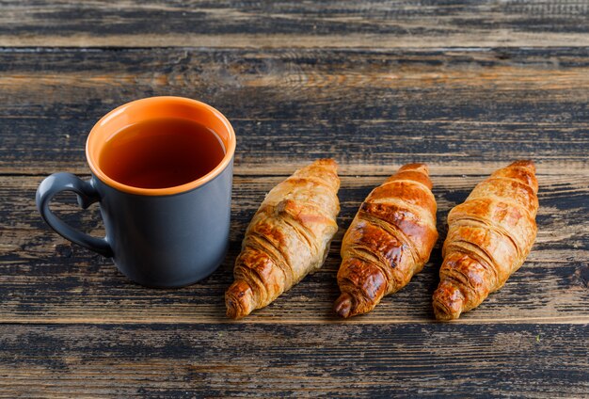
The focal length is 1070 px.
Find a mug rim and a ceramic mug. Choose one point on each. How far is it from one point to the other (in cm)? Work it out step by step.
Mug rim: at (172, 188), depth ≈ 56.8 cm
Ceramic mug: at (152, 214), depth ≈ 58.0 cm
Gap across the image ≈ 1.8 cm
Depth gap = 58.0 - 56.8 = 1.2 cm
Total distance = √(gap across the image² + depth gap²) = √(1.8² + 1.2²) = 2.2 cm
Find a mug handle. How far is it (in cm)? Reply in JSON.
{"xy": [83, 200], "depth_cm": 59.2}
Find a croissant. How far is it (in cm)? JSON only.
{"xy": [285, 238], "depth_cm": 62.8}
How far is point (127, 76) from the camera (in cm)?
80.3
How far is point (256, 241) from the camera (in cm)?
63.5
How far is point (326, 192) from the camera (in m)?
0.659
